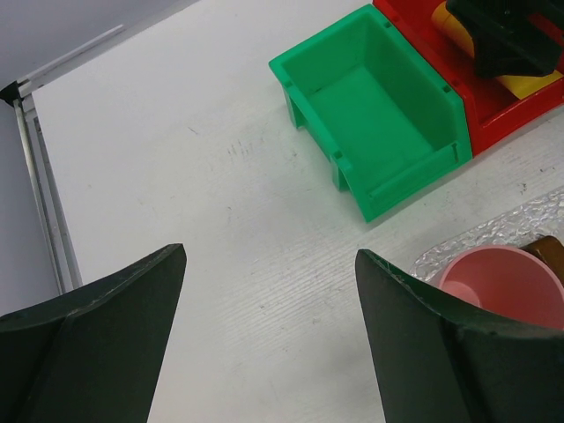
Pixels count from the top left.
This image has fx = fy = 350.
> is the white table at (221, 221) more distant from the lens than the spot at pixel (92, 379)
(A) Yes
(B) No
A
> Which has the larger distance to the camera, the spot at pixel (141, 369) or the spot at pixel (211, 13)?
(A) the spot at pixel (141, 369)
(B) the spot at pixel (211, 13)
B
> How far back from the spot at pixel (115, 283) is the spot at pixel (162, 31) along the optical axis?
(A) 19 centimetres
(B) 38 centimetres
B
